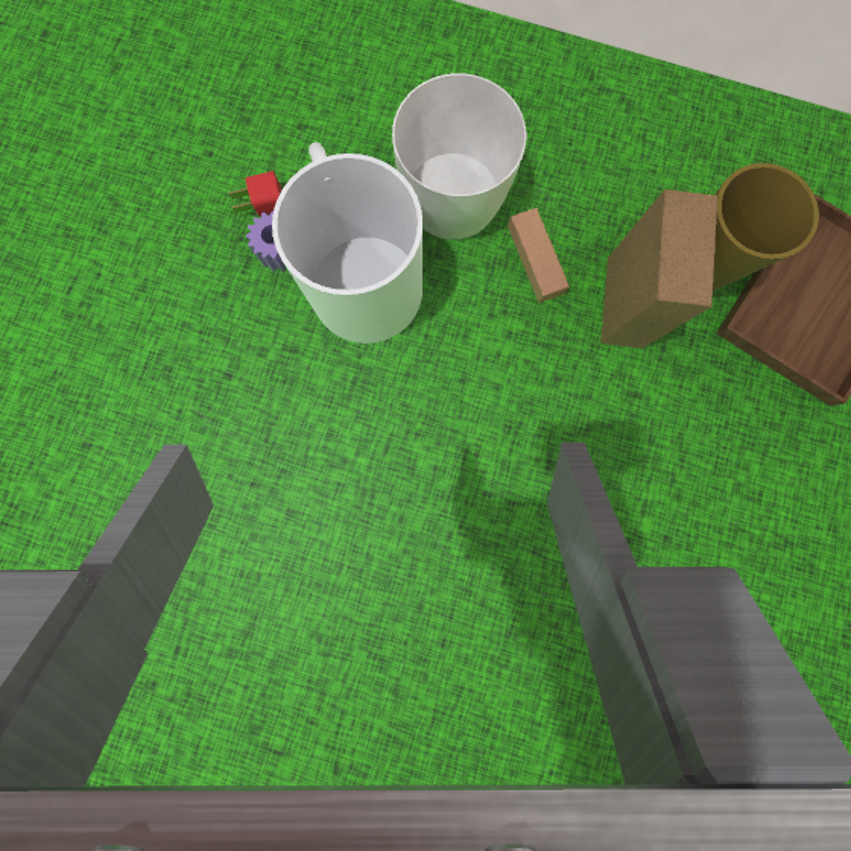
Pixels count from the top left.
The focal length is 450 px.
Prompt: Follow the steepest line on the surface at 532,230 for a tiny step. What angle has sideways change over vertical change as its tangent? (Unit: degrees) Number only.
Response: 90

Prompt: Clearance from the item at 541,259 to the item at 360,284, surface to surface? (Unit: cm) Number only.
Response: 8.2

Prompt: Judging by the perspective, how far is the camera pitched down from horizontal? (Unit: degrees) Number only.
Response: 83

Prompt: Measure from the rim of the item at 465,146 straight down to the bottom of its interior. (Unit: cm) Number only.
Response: 6.7

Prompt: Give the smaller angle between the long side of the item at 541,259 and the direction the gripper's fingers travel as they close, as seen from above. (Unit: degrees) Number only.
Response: 70

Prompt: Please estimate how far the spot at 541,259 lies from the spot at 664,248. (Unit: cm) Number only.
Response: 9.8

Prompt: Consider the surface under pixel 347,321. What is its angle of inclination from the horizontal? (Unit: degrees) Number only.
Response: 90

